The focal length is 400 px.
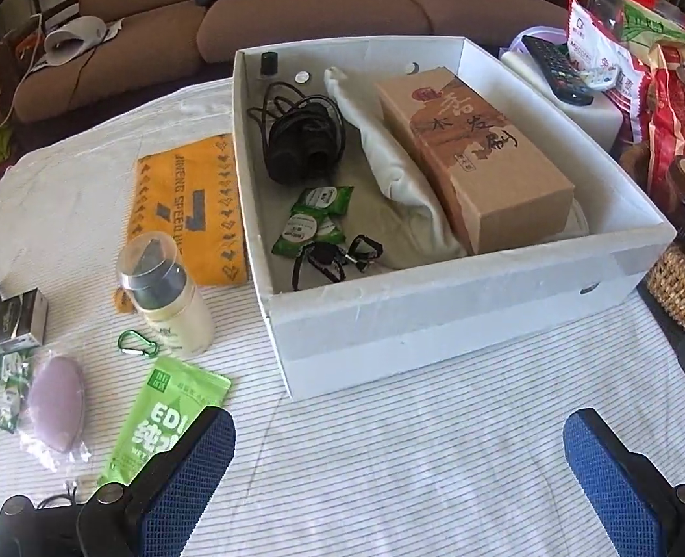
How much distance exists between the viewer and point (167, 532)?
69mm

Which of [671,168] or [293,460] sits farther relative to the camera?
[671,168]

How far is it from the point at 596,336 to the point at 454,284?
7.47 inches

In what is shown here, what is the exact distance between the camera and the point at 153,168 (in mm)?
431

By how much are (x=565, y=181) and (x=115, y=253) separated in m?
0.418

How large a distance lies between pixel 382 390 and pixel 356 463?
0.190 feet

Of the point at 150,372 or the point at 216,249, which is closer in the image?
the point at 150,372

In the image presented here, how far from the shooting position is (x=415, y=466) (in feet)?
0.803

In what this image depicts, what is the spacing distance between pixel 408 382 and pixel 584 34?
0.527 m

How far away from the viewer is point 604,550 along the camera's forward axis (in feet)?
0.617

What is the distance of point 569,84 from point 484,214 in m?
0.264

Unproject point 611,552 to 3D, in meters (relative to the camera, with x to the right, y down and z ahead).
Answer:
(0.183, 0.196, 0.185)

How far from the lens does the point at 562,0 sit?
42.80 inches

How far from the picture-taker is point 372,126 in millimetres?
326

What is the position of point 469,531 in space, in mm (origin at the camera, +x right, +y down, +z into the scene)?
(78, 165, 213)

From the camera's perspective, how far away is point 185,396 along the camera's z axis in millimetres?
278

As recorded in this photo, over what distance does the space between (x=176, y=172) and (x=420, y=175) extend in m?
0.290

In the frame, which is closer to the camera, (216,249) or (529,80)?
(216,249)

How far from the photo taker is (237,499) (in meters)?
0.233

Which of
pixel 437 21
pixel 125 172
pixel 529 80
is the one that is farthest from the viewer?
pixel 437 21

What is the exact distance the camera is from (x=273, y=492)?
236mm

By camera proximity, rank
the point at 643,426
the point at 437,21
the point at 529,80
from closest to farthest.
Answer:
the point at 643,426
the point at 529,80
the point at 437,21

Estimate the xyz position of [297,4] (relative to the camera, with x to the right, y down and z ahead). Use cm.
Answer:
(-15.4, -75.6, 92.3)
